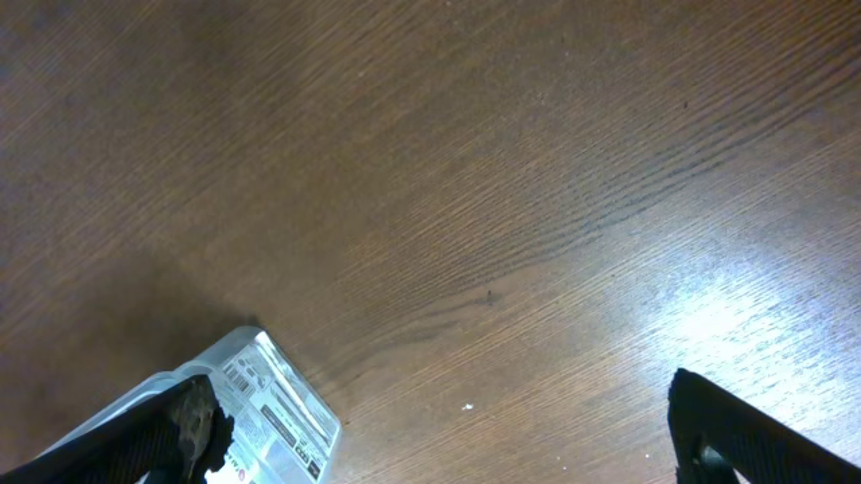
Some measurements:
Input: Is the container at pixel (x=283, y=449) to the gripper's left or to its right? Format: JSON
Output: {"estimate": "left"}
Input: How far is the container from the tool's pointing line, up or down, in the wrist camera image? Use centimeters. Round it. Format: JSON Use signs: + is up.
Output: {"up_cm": -14}
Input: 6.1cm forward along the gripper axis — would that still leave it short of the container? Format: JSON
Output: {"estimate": true}
